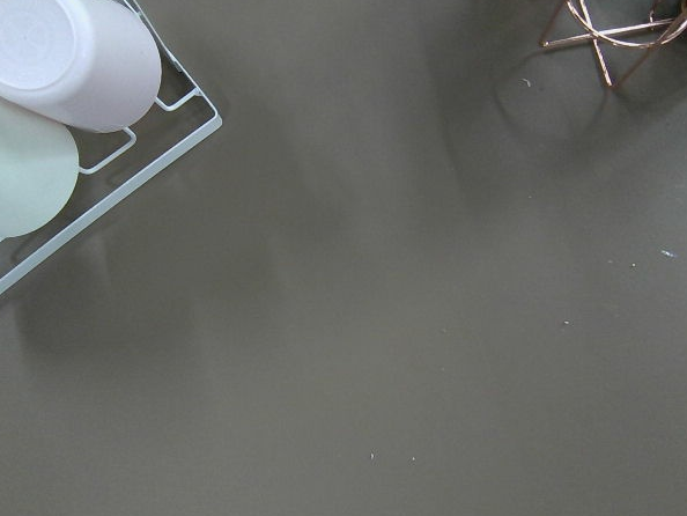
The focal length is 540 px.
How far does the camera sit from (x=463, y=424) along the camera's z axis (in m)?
0.351

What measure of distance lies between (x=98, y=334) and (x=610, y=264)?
1.161 feet

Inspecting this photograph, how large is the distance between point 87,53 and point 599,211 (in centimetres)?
32.6

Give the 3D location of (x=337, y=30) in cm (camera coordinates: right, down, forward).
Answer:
(-0.5, -17.0, 40.5)

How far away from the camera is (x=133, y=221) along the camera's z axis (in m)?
0.385

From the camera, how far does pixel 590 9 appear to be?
0.401 m

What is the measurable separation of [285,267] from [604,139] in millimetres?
245

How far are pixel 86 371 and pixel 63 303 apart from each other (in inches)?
2.00

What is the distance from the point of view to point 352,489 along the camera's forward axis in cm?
34.6

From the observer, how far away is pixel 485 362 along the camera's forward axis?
35.8 centimetres

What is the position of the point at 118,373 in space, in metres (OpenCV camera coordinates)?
(-0.152, 0.078, 0.366)

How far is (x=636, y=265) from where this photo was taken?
0.365 meters

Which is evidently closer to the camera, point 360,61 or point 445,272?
point 445,272

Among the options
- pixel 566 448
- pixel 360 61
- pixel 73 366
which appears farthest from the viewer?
pixel 360 61

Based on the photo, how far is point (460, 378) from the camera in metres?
0.356

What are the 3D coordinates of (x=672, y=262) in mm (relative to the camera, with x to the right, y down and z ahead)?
(225, 3, 364)

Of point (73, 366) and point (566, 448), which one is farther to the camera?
point (73, 366)

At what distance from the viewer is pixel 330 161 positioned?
1.270 ft

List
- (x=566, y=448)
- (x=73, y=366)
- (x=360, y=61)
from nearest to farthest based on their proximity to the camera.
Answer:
(x=566, y=448)
(x=73, y=366)
(x=360, y=61)

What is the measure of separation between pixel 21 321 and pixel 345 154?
0.834 ft

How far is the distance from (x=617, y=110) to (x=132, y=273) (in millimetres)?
364

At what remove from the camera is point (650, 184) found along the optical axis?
375 mm
